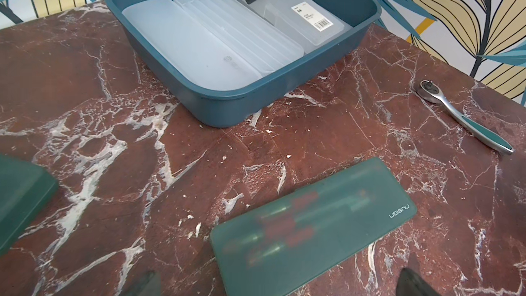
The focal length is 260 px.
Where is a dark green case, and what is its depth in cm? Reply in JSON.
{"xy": [276, 246], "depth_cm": 22.2}
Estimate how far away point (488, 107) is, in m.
0.425
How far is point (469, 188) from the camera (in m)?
0.321
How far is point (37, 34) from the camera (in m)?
0.361
